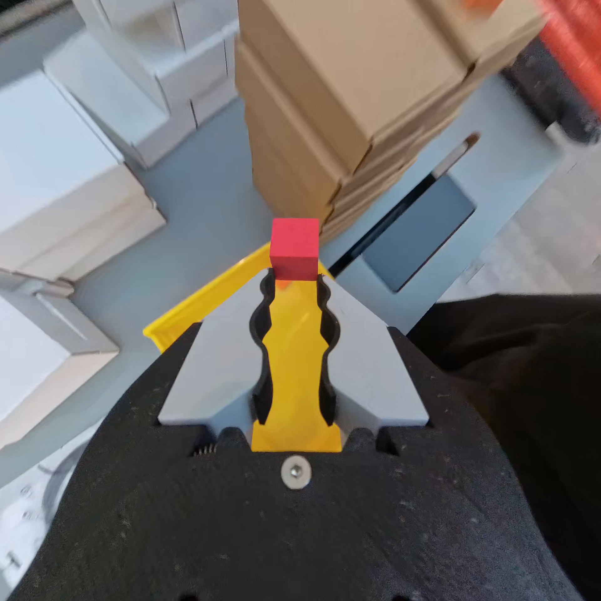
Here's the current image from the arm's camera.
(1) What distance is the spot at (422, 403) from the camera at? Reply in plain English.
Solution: In camera coordinates, the spot at (422, 403) has a depth of 68 millimetres.
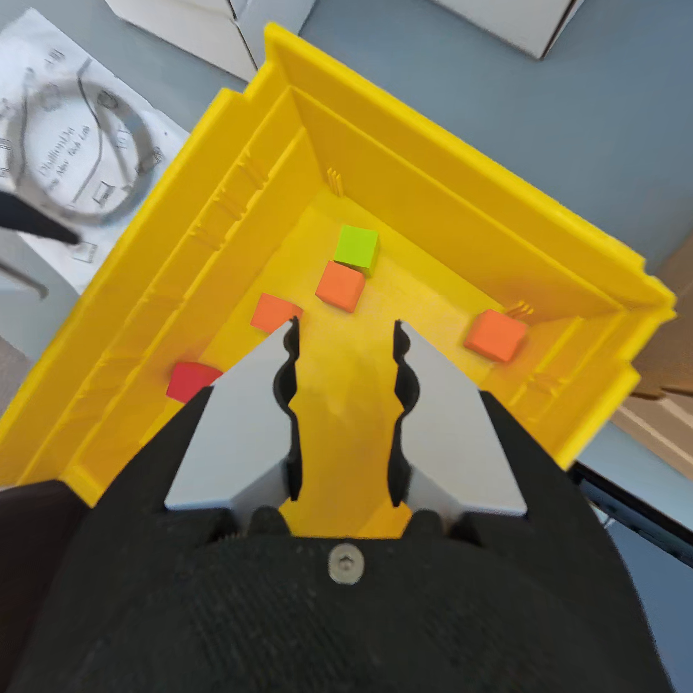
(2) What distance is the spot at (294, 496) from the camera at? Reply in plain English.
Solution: In camera coordinates, the spot at (294, 496) has a depth of 79 millimetres.
